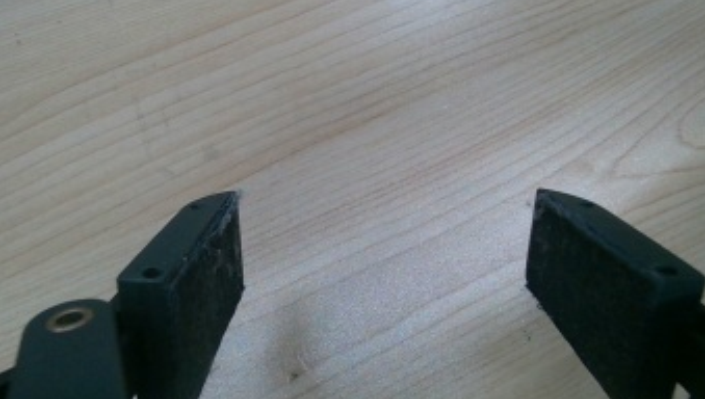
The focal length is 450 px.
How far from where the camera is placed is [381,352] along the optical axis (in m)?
0.128

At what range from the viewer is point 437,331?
12.9 centimetres

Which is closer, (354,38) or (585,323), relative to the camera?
(585,323)

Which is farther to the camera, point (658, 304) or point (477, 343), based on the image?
point (477, 343)

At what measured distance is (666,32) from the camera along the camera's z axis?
176 millimetres

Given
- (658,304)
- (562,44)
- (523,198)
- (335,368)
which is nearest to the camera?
(658,304)

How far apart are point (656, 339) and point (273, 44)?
16.3 cm

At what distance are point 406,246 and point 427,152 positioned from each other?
0.036 metres

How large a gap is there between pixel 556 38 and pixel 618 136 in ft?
0.158

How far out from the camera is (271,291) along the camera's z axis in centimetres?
13.7

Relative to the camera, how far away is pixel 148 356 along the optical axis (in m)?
0.069

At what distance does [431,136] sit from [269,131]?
2.30 inches

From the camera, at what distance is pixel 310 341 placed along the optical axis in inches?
5.12

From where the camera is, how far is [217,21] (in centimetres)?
19.2

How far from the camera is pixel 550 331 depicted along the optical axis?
0.128 metres

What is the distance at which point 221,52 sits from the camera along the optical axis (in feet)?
0.603

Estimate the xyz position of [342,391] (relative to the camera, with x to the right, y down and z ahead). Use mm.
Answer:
(-3, 53, 124)

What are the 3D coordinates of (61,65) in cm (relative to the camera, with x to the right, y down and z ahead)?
(-12.3, -5.7, 18.5)

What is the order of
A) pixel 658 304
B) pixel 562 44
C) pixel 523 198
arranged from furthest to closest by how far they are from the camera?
pixel 562 44 → pixel 523 198 → pixel 658 304

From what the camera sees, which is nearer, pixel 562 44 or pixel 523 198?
pixel 523 198

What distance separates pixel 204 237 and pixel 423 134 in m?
0.100

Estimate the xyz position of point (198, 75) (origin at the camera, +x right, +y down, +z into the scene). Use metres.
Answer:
(-0.062, -0.050, 0.179)

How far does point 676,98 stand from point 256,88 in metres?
0.153
